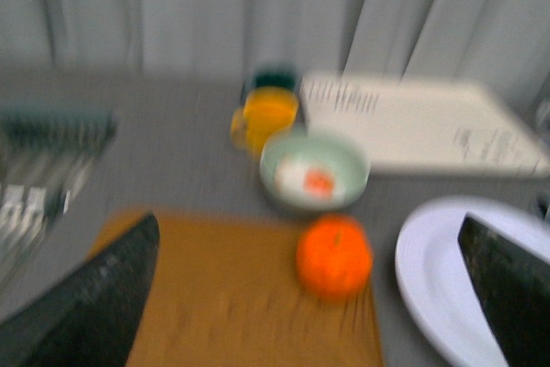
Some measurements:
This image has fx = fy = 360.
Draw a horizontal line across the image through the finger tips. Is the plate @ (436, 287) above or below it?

below

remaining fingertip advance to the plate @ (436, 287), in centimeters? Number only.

18.6

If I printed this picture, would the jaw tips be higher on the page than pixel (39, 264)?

yes

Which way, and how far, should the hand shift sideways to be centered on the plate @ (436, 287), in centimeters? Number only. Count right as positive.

16.9

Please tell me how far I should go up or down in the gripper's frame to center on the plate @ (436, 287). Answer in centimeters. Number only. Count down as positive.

25.3

